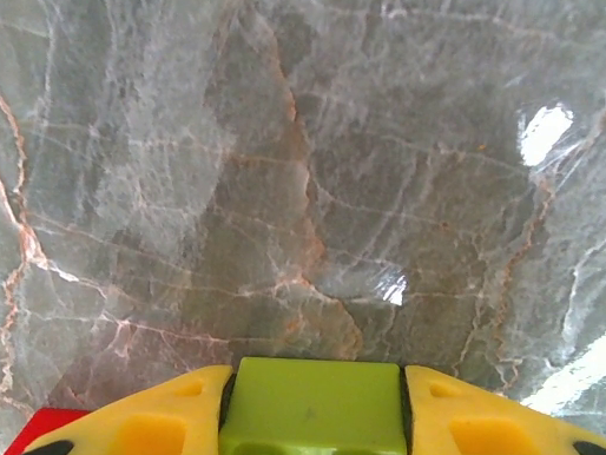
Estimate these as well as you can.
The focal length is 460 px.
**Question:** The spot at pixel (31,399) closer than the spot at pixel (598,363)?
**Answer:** no

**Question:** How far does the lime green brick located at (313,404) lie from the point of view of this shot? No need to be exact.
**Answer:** 8cm

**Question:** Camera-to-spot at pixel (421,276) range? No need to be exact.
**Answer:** 8cm

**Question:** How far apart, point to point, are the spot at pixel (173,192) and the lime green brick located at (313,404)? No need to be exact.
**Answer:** 4cm

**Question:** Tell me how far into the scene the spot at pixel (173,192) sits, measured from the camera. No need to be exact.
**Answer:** 8cm

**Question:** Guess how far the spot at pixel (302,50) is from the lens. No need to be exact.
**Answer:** 6cm

